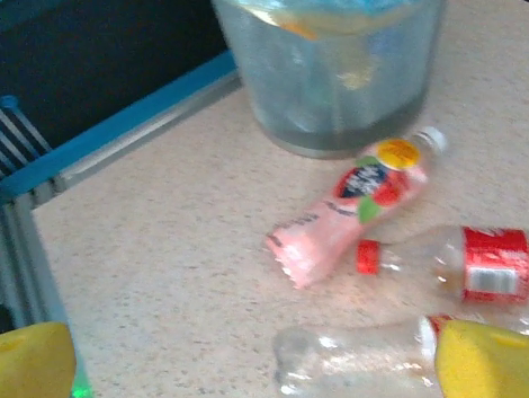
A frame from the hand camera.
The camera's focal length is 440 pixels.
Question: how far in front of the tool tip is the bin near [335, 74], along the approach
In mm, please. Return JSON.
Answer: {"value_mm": 330}

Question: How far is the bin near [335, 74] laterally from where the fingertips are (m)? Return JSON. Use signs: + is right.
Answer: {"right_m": 0.077}

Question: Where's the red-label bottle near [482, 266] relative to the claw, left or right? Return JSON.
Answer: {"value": "right"}

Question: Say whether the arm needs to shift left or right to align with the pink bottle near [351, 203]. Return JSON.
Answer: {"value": "right"}

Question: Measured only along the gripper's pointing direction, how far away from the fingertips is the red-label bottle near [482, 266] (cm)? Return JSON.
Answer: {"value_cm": 20.2}

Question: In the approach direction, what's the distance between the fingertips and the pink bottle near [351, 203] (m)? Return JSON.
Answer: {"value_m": 0.273}

